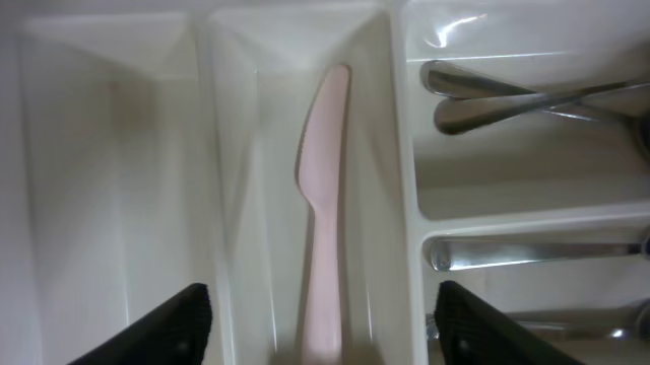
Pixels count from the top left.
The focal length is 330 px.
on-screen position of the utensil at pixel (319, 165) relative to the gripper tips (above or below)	above
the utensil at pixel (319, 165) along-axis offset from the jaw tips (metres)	0.10
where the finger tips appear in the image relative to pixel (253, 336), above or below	above
